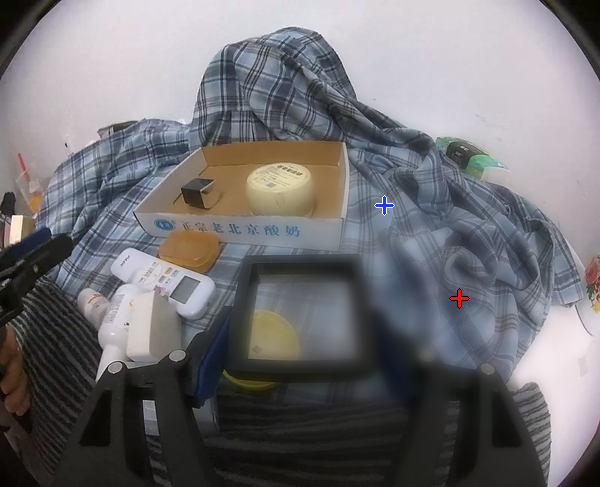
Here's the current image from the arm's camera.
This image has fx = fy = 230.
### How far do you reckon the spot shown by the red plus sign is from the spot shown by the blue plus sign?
Close to 12.3 cm.

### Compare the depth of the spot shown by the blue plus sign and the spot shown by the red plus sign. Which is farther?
the spot shown by the blue plus sign

